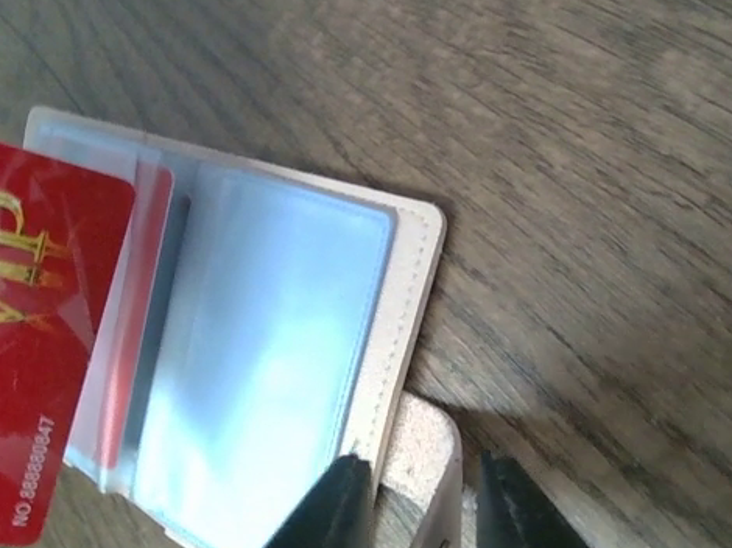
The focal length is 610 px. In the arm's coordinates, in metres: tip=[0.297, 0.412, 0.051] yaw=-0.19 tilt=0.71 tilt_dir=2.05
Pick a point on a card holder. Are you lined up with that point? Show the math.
Card holder: at (287, 281)
Going straight down, the gripper lands at: (424, 491)
Gap right in the picture: about -0.050 m
Gap up in the picture: about 0.037 m
Picture right, in the arm's axes = (cos(yaw), sin(yaw)) = (cos(-0.19), sin(-0.19)) = (0.982, -0.189)
Picture up, in the arm's axes = (-sin(yaw), cos(yaw)) = (0.189, 0.982)
Move = gap right * picture right + gap up * picture up = -0.050 * (0.982, -0.189) + 0.037 * (0.189, 0.982) = (-0.042, 0.046) m
New position = tip + move = (0.297, 0.412) + (-0.042, 0.046) = (0.255, 0.458) m
Length of the move = sqrt((-0.042)^2 + 0.046^2) = 0.062 m
Lined up (within 0.02 m)? 0.062 >= 0.02, so no
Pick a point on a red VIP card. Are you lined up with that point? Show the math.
Red VIP card: at (21, 229)
Going straight down, the gripper lands at: (424, 491)
Gap right in the picture: about -0.075 m
Gap up in the picture: about 0.045 m
Picture right, in the arm's axes = (cos(yaw), sin(yaw)) = (cos(-0.19), sin(-0.19)) = (0.982, -0.189)
Picture up, in the arm's axes = (-sin(yaw), cos(yaw)) = (0.189, 0.982)
Move = gap right * picture right + gap up * picture up = -0.075 * (0.982, -0.189) + 0.045 * (0.189, 0.982) = (-0.065, 0.058) m
New position = tip + move = (0.297, 0.412) + (-0.065, 0.058) = (0.232, 0.470) m
Length of the move = sqrt((-0.065)^2 + 0.058^2) = 0.087 m
Lined up (within 0.02 m)? 0.087 >= 0.02, so no
